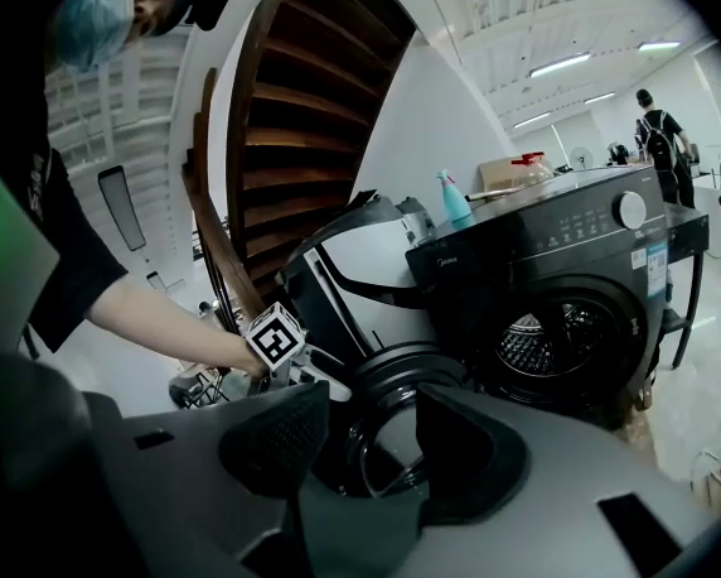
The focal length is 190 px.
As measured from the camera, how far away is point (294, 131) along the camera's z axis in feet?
3.58

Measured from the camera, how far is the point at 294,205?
1511mm

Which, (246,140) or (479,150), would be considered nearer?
(246,140)

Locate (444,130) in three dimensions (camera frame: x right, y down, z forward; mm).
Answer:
(691, -1343, 1249)

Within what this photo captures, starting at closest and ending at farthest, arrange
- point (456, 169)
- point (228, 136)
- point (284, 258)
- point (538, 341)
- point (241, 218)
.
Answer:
point (538, 341) < point (228, 136) < point (241, 218) < point (456, 169) < point (284, 258)

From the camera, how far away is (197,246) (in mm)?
2687

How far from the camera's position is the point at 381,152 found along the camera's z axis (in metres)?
1.57

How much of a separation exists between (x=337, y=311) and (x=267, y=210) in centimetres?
106.2

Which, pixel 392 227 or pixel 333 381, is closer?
pixel 333 381

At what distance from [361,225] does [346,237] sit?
0.242 feet

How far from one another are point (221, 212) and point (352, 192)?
1262 mm

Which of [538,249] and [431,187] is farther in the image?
[431,187]

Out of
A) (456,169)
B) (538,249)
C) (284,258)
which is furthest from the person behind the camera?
(284,258)

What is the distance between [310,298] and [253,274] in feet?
3.30

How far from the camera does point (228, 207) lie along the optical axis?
1.11 metres

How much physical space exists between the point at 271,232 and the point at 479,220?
63.73 inches

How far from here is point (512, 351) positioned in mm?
662

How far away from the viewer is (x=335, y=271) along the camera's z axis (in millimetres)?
761

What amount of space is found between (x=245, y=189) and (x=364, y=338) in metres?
1.14

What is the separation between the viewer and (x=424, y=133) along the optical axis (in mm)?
1327

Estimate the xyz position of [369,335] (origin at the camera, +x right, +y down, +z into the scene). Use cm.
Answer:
(4.0, 19.7, 79.8)

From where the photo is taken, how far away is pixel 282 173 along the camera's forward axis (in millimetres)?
1228

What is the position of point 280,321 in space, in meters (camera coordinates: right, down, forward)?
(-0.118, 0.047, 0.268)
